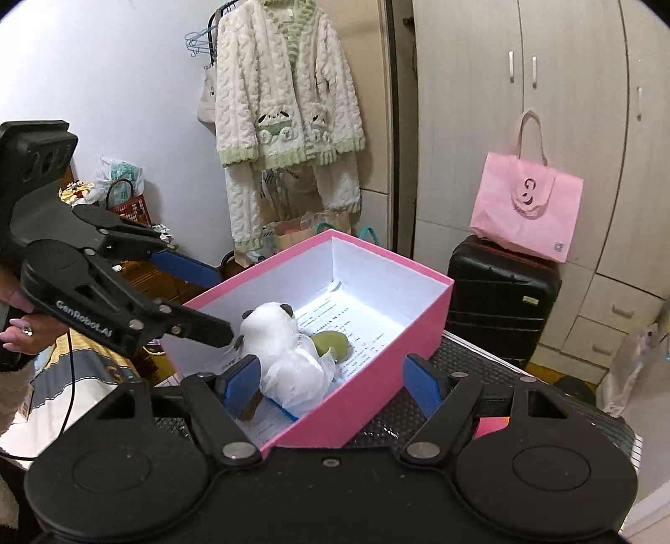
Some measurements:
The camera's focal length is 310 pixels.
Input: Point (x=124, y=352) or point (x=502, y=95), farther from camera? Return JSON.
Output: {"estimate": "point (x=502, y=95)"}
Input: I'm checking: point (x=369, y=29) further than 0.4 meters from the camera? Return JSON.
Output: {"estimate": true}
Input: Camera-to-point (x=137, y=156) range? (Unit: meters) Return JSON.
Output: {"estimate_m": 1.140}
Input: Report the depth value at point (x=498, y=111). (Unit: meters) Return JSON.
Output: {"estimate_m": 0.735}
Input: How much distance separates the camera from point (x=581, y=338)? (Unit: meters) Return JSON.
Output: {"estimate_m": 0.905}
Input: How far do you reckon point (x=124, y=352) is from point (x=137, y=156)? (Unit: meters) Return JSON.
Output: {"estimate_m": 1.431}
